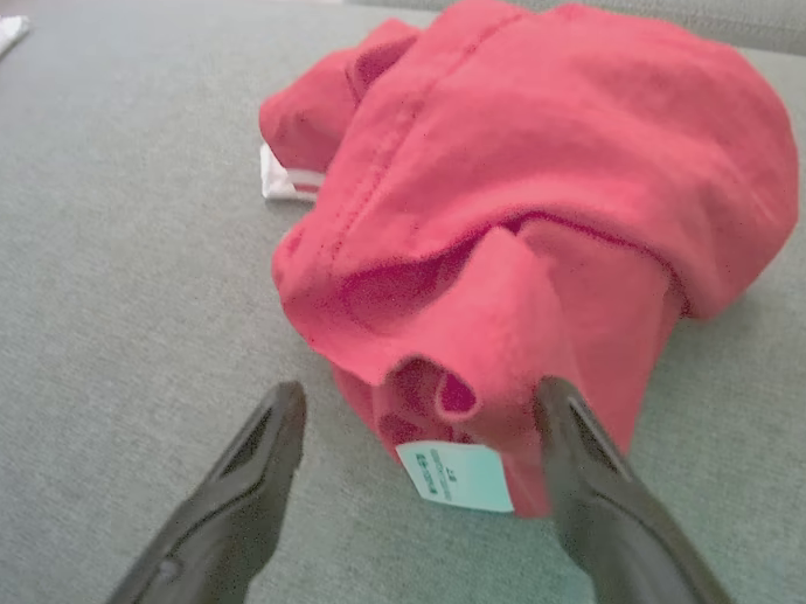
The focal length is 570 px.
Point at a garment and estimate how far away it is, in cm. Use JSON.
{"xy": [553, 157], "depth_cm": 14.9}
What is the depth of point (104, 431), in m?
0.21
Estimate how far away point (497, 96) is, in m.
0.15
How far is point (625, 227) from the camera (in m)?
0.14
